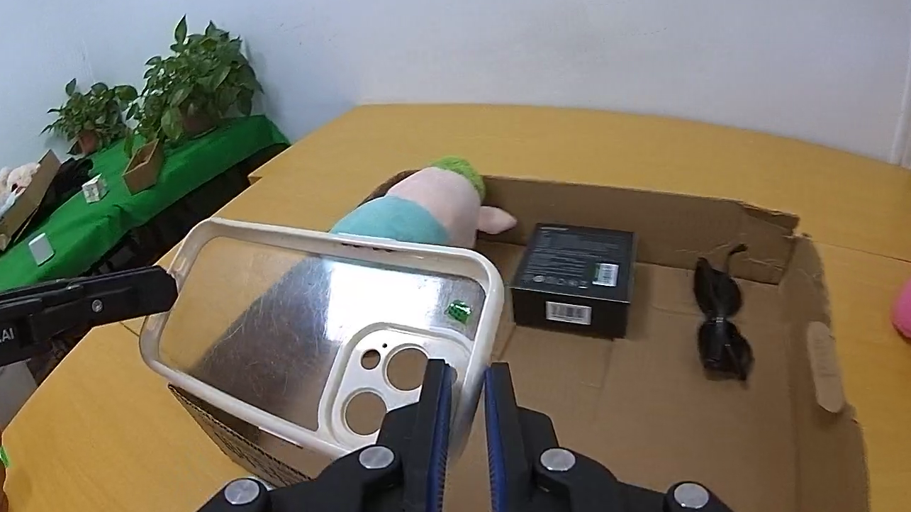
The black carton measures 99 mm across.
The black carton is at a depth of 349 mm.
By my estimate, the green side table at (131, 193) is 844 mm from the camera.
